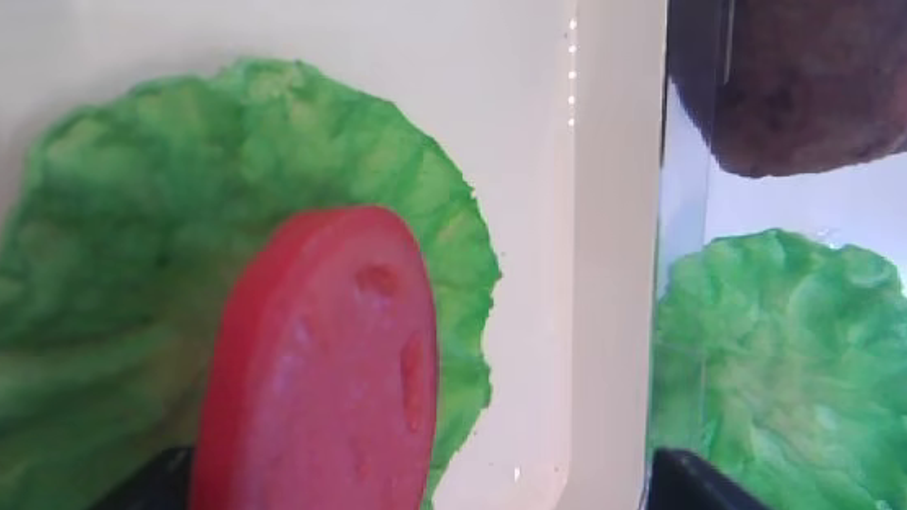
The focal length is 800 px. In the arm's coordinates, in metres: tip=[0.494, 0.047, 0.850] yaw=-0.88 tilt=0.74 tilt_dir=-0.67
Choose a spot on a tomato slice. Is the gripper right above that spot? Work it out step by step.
Tomato slice: at (317, 430)
Spot straight below the gripper: (372, 450)
Error right in the image ≈ -0.014 m
Error up in the image ≈ 0.009 m
Image right, in the arm's axes = (cos(yaw), sin(yaw)) = (cos(-0.88), sin(-0.88)) = (0.637, -0.771)
Image up, in the arm's axes = (-sin(yaw), cos(yaw)) = (0.771, 0.637)
Move = error right × image right + error up × image up = -0.014 × (0.637, -0.771) + 0.009 × (0.771, 0.637) = (-0.002, 0.017) m
Goal = tip + move = (0.494, 0.047) + (-0.002, 0.017) = (0.492, 0.064) m
Distance to move = √((-0.002)² + 0.017²) = 0.017 m
Lined up (within 0.02 m)? 0.017 < 0.02, so yes
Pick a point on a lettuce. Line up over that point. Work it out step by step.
Lettuce: at (115, 314)
Spot straight below the gripper: (372, 450)
Error right in the image ≈ -0.026 m
Error up in the image ≈ 0.022 m
Image right, in the arm's axes = (cos(yaw), sin(yaw)) = (cos(-0.88), sin(-0.88)) = (0.637, -0.771)
Image up, in the arm's axes = (-sin(yaw), cos(yaw)) = (0.771, 0.637)
Move = error right × image right + error up × image up = -0.026 × (0.637, -0.771) + 0.022 × (0.771, 0.637) = (0.000, 0.034) m
Goal = tip + move = (0.494, 0.047) + (0.000, 0.034) = (0.494, 0.081) m
Distance to move = √(0.000² + 0.034²) = 0.034 m
Already lined up (within 0.02 m)? 0.034 ≥ 0.02, so no
